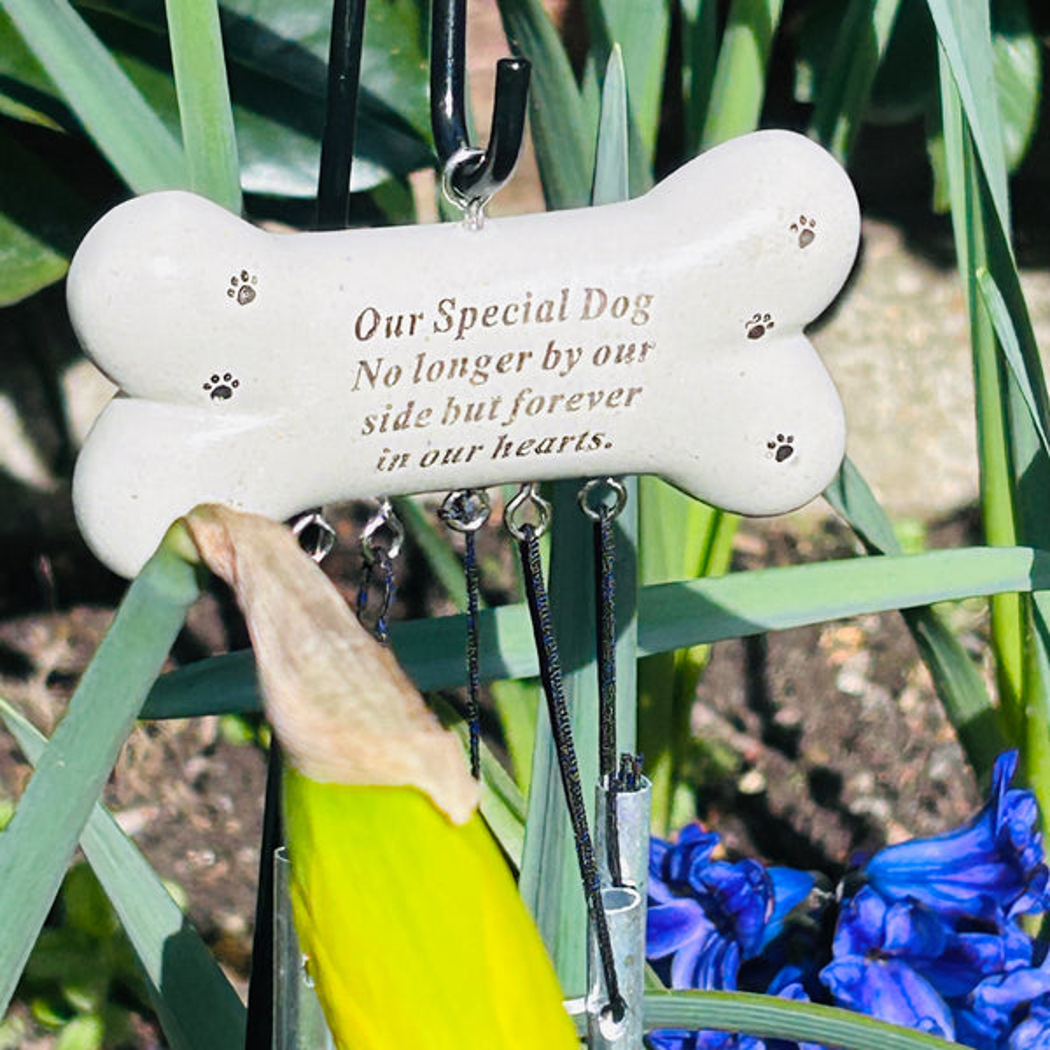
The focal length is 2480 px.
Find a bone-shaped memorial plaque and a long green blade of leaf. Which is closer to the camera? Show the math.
Bone-shaped memorial plaque: pixel (468, 349), depth ≈ 37.9 cm
Long green blade of leaf: pixel (574, 660), depth ≈ 45.9 cm
Depths: 37.9 < 45.9
Closer to the camera: bone-shaped memorial plaque
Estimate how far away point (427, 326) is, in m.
0.376
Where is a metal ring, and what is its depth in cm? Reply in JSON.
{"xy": [457, 195], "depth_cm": 38.2}
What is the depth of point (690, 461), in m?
0.404
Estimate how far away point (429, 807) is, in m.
0.304
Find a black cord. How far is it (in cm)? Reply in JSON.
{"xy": [567, 753], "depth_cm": 41.9}
